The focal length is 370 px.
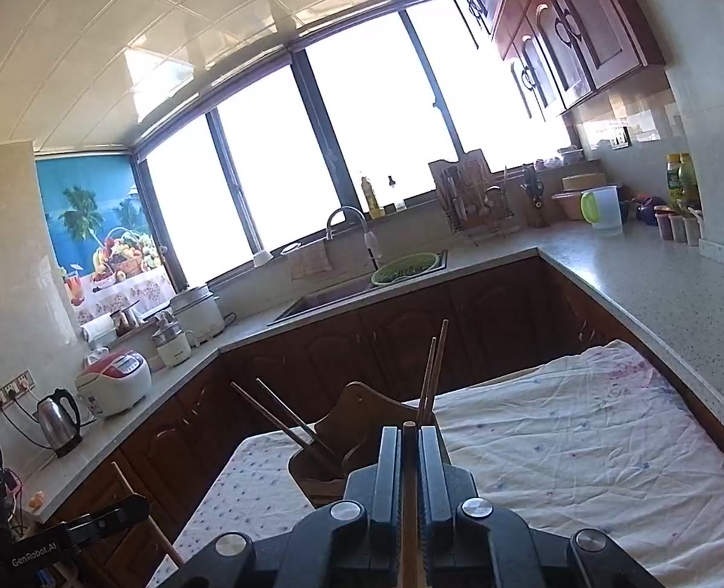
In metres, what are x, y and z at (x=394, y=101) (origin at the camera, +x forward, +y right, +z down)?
(1.881, 0.154, -1.080)

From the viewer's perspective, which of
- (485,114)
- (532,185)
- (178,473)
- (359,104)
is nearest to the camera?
(178,473)

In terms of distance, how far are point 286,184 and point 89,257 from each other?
4.136ft

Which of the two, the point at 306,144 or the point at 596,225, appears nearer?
the point at 596,225

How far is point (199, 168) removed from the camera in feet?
7.294

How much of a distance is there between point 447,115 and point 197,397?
1845 mm

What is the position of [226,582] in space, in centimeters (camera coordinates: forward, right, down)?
(5.1, -2.8, 5.3)

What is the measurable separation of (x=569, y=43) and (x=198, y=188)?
222.2cm

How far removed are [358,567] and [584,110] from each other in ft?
5.418

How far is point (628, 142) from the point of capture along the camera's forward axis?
45.51 inches

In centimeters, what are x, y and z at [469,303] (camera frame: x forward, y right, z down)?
(132.7, 39.1, 3.2)

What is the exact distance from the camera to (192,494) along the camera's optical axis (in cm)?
117.7

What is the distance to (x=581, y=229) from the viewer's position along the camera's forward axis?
1.227 metres

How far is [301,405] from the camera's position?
1.615 m

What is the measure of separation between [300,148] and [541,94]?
1.350 metres

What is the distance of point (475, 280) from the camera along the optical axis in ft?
4.265

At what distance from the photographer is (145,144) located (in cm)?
220.7

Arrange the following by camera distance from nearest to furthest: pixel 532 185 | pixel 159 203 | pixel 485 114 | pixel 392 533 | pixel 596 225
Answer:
pixel 392 533 < pixel 596 225 < pixel 532 185 < pixel 485 114 < pixel 159 203

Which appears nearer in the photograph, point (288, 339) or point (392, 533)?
point (392, 533)

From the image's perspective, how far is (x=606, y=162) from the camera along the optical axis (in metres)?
1.441

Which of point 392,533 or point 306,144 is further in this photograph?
point 306,144

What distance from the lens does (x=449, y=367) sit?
4.636ft

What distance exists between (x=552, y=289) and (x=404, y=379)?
685mm
